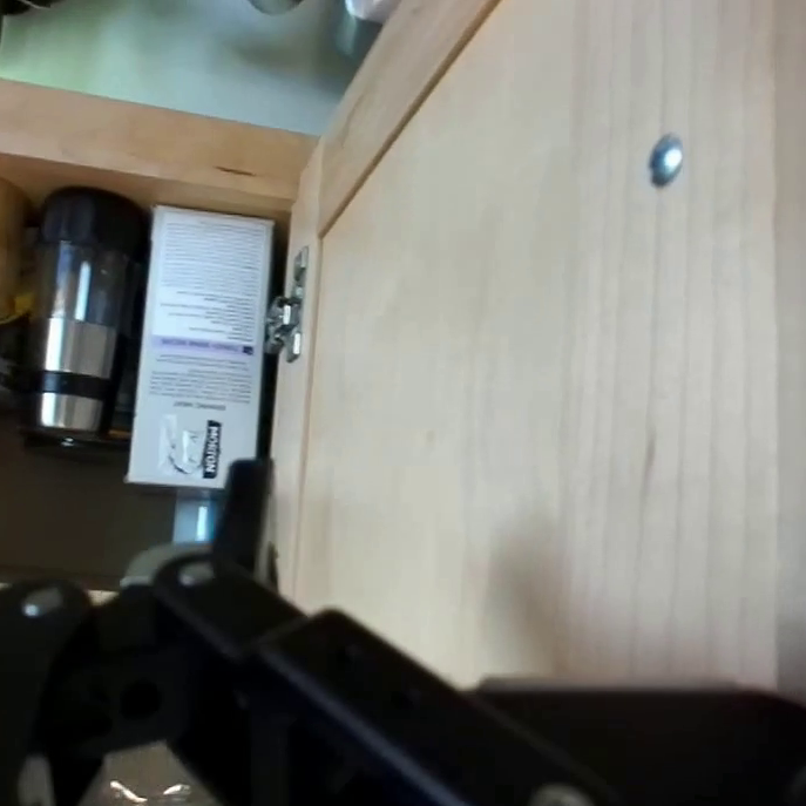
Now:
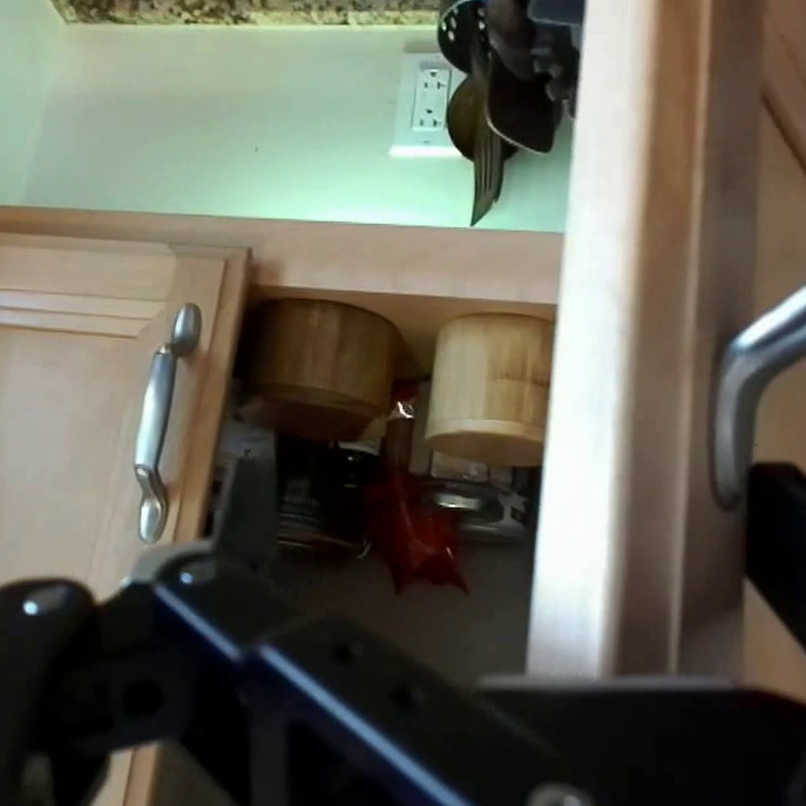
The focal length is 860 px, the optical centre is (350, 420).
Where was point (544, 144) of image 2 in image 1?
[48, 1]
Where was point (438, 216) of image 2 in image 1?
out of view
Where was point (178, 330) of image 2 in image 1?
out of view
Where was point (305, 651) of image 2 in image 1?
on the gripper
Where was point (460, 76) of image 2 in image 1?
out of view
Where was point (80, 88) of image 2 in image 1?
out of view
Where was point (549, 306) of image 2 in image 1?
out of view
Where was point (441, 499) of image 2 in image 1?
out of view
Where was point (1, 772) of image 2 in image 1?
on the gripper
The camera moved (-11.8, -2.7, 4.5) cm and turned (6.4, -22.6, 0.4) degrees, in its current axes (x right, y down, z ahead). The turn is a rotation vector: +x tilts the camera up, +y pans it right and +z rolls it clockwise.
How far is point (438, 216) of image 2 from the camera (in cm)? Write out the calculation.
Match in image 1: out of view, so can't triangulate
Estimated depth: about 82.2 cm
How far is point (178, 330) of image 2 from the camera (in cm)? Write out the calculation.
Match in image 1: out of view, so can't triangulate
Estimated depth: about 45.4 cm
